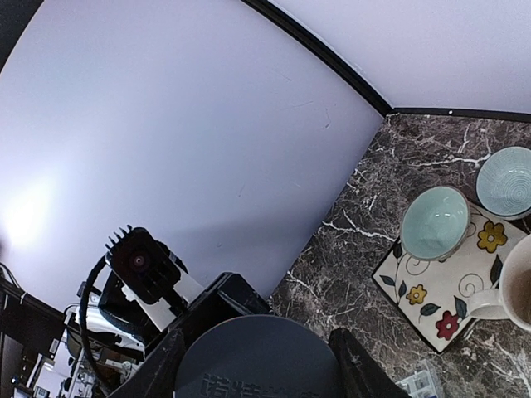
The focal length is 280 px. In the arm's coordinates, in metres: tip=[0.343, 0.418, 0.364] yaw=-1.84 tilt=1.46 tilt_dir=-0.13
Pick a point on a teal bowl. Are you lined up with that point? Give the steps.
Teal bowl: pixel (436, 221)
Where the gripper would land if lowered vertically: (484, 384)
Error right in the picture ≈ 0.046 m (measured in the arm's xy plane; from this camera angle, the point appears left of the landing spot)
Error up in the picture ≈ 0.246 m
Picture right, in the arm's axes = (cos(yaw), sin(yaw)) = (cos(-1.84), sin(-1.84)) = (-0.266, -0.964)
Picture up, in the arm's axes = (-sin(yaw), cos(yaw)) = (0.964, -0.266)
Move = error right * picture right + error up * picture up = 0.046 * (-0.266, -0.964) + 0.246 * (0.964, -0.266) = (0.225, -0.110) m
New position = tip + move = (0.343, 0.418) + (0.225, -0.110) = (0.568, 0.308) m
Distance to move = sqrt(0.225^2 + (-0.110)^2) = 0.250 m
Lined up (within 0.02 m)? 0.250 >= 0.02, so no
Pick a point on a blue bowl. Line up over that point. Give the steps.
Blue bowl: pixel (504, 177)
Where the gripper would land if lowered vertically: (484, 384)
Error right in the picture ≈ 0.176 m
Error up in the picture ≈ 0.226 m
Picture right, in the arm's axes = (cos(yaw), sin(yaw)) = (cos(-1.84), sin(-1.84)) = (-0.266, -0.964)
Picture up, in the arm's axes = (-sin(yaw), cos(yaw)) = (0.964, -0.266)
Move = error right * picture right + error up * picture up = 0.176 * (-0.266, -0.964) + 0.226 * (0.964, -0.266) = (0.171, -0.230) m
New position = tip + move = (0.343, 0.418) + (0.171, -0.230) = (0.514, 0.188) m
Distance to move = sqrt(0.171^2 + (-0.230)^2) = 0.287 m
Lined up before moving (within 0.02 m)? 0.287 >= 0.02, so no
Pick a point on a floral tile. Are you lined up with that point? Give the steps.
Floral tile: pixel (430, 292)
Where the gripper would land if lowered vertically: (484, 384)
Error right in the picture ≈ -0.023 m
Error up in the picture ≈ 0.168 m
Picture right, in the arm's axes = (cos(yaw), sin(yaw)) = (cos(-1.84), sin(-1.84)) = (-0.266, -0.964)
Picture up, in the arm's axes = (-sin(yaw), cos(yaw)) = (0.964, -0.266)
Move = error right * picture right + error up * picture up = -0.023 * (-0.266, -0.964) + 0.168 * (0.964, -0.266) = (0.168, -0.023) m
New position = tip + move = (0.343, 0.418) + (0.168, -0.023) = (0.511, 0.395) m
Distance to move = sqrt(0.168^2 + (-0.023)^2) = 0.170 m
Lined up (within 0.02 m)? 0.170 >= 0.02, so no
